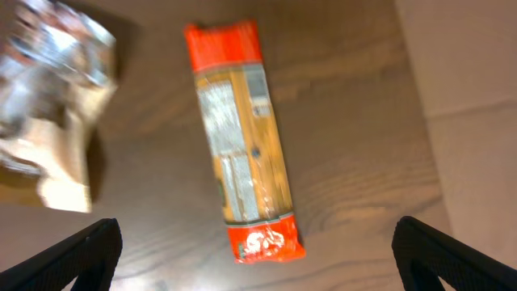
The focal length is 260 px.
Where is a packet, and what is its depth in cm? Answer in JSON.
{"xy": [239, 121], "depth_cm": 29.3}
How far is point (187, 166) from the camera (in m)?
0.319
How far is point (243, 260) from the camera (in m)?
0.304
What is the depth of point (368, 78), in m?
0.353
